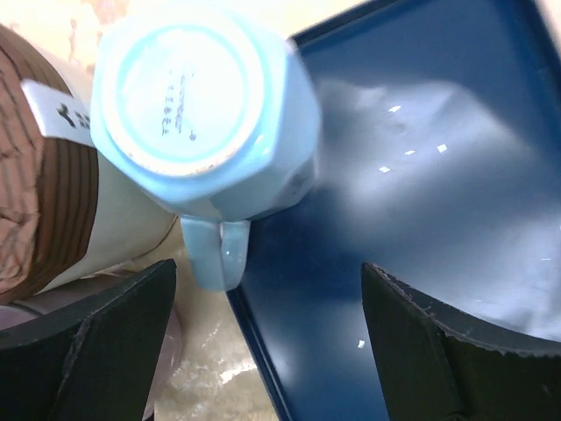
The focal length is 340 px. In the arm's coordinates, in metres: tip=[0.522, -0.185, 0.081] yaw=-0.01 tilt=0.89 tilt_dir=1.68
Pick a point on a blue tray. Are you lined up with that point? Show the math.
Blue tray: at (436, 190)
Spot straight below the gripper: (284, 257)
Gap right in the image ≈ 0.087 m
Gap up in the image ≈ 0.039 m
Image right, in the arm's axes = (cos(yaw), sin(yaw)) = (cos(-0.01), sin(-0.01)) = (1.000, -0.010)
Image up, in the arm's axes = (-sin(yaw), cos(yaw)) = (0.010, 1.000)
Move = gap right × image right + gap up × image up = 0.087 × (1.000, -0.010) + 0.039 × (0.010, 1.000) = (0.087, 0.038) m
Goal = tip + move = (0.522, -0.185) + (0.087, 0.038) = (0.609, -0.147) m
Length of the move = √(0.087² + 0.038²) = 0.095 m
Lined up (within 0.02 m)? 0.095 ≥ 0.02, so no
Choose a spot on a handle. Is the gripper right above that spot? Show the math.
Handle: at (216, 253)
Spot straight below the gripper: (284, 257)
Gap right in the image ≈ -0.018 m
Gap up in the image ≈ 0.008 m
Image right, in the arm's axes = (cos(yaw), sin(yaw)) = (cos(-0.01), sin(-0.01)) = (1.000, -0.010)
Image up, in the arm's axes = (-sin(yaw), cos(yaw)) = (0.010, 1.000)
Move = gap right × image right + gap up × image up = -0.018 × (1.000, -0.010) + 0.008 × (0.010, 1.000) = (-0.018, 0.008) m
Goal = tip + move = (0.522, -0.185) + (-0.018, 0.008) = (0.504, -0.177) m
Length of the move = √((-0.018)² + 0.008²) = 0.01970 m
Lined up (within 0.02 m)? 0.01970 < 0.02, so yes
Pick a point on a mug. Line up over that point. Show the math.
Mug: at (207, 113)
Spot straight below the gripper: (284, 257)
Gap right in the image ≈ -0.006 m
Gap up in the image ≈ 0.050 m
Image right, in the arm's axes = (cos(yaw), sin(yaw)) = (cos(-0.01), sin(-0.01)) = (1.000, -0.010)
Image up, in the arm's axes = (-sin(yaw), cos(yaw)) = (0.010, 1.000)
Move = gap right × image right + gap up × image up = -0.006 × (1.000, -0.010) + 0.050 × (0.010, 1.000) = (-0.005, 0.050) m
Goal = tip + move = (0.522, -0.185) + (-0.005, 0.050) = (0.517, -0.135) m
Length of the move = √((-0.005)² + 0.050²) = 0.050 m
Lined up already (within 0.02 m)? 0.050 ≥ 0.02, so no
